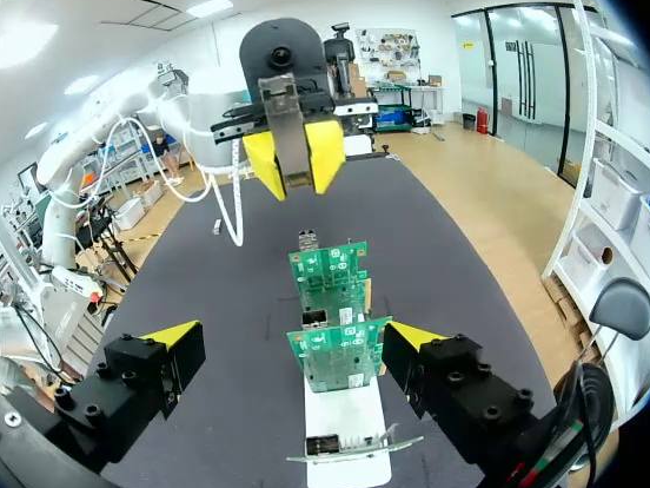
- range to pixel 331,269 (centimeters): 22
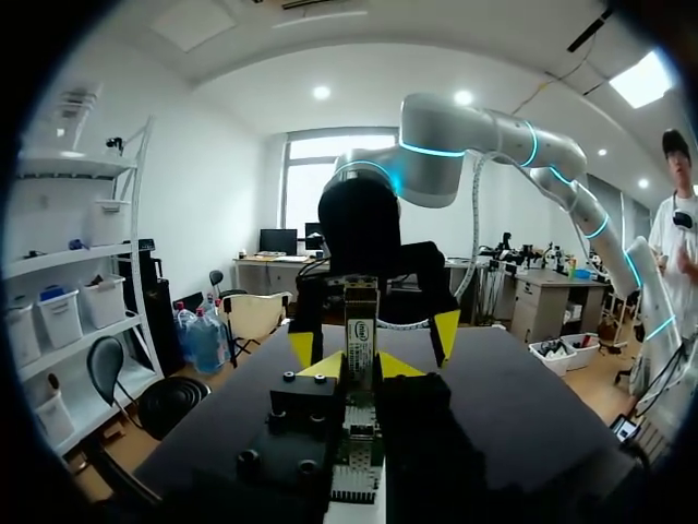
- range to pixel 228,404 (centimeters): 28
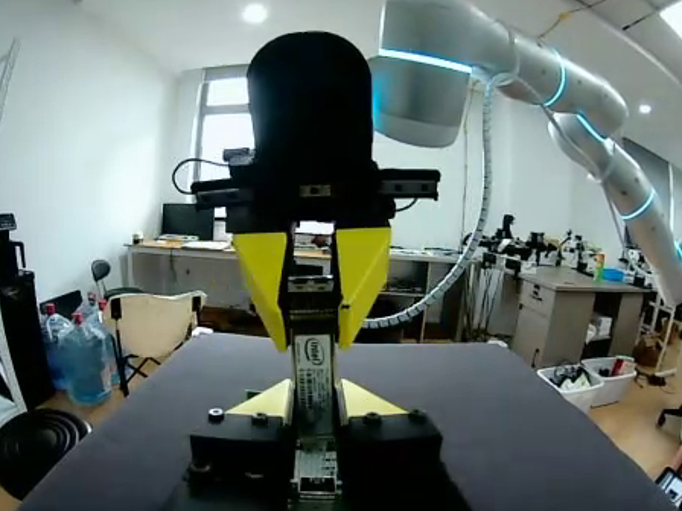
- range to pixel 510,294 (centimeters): 212
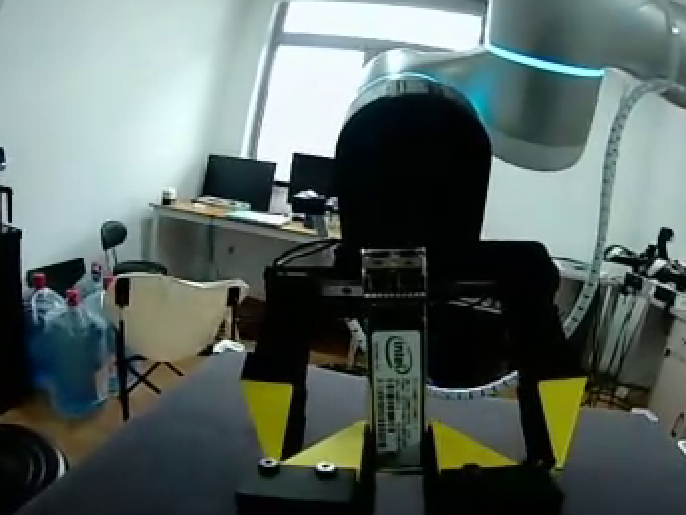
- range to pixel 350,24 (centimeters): 293
